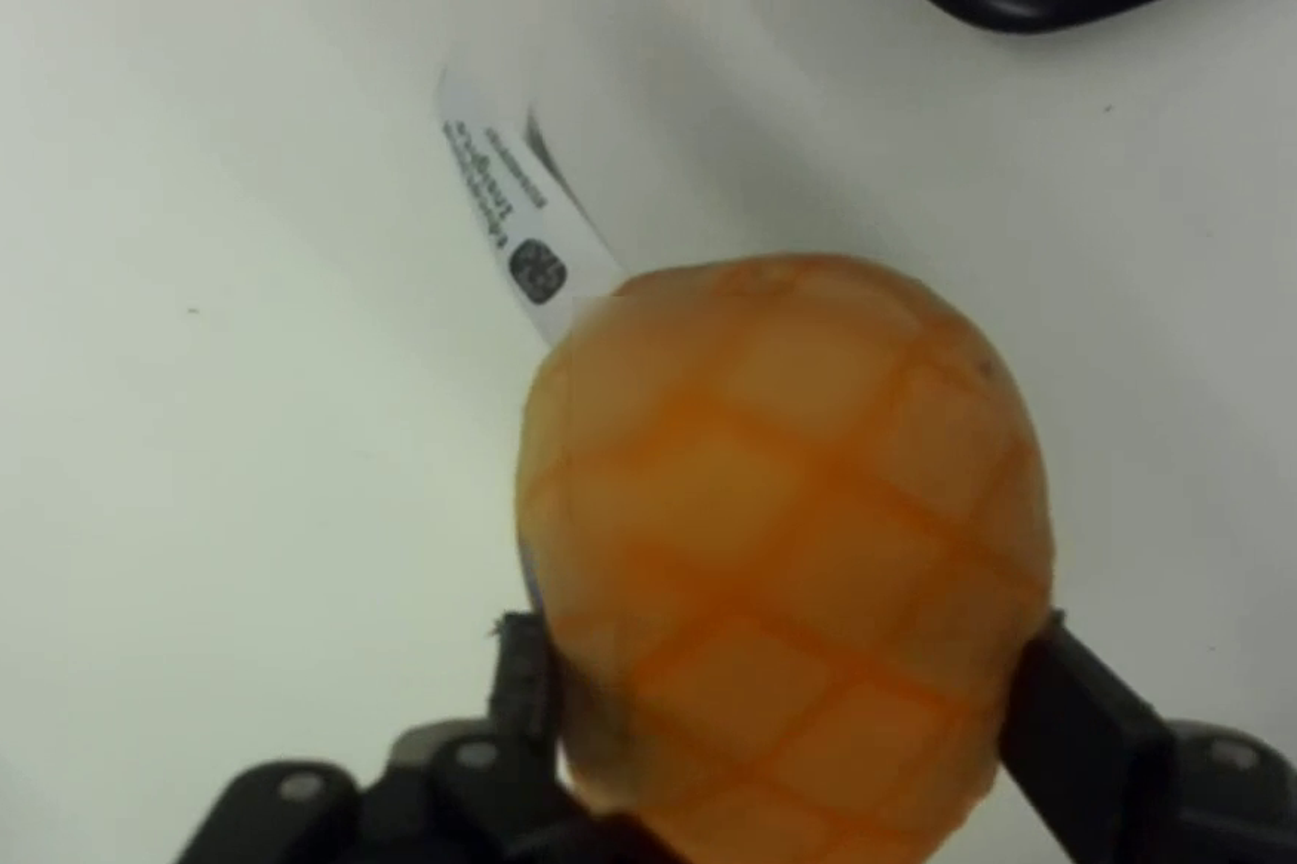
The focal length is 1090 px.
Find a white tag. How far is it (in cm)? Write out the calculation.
Location: (562, 271)
Edges: (481, 219), (550, 171)
Span in the image = √((550 − 481)² + (219 − 171)²) = 84 px
Physical span ≈ 2.0 cm
Depth = focal length × physical span / span in the image = 1090 × 2.0 / 84 = 26.0 cm
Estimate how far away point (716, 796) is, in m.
0.14
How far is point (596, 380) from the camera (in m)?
0.14
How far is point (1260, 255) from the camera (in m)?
0.26
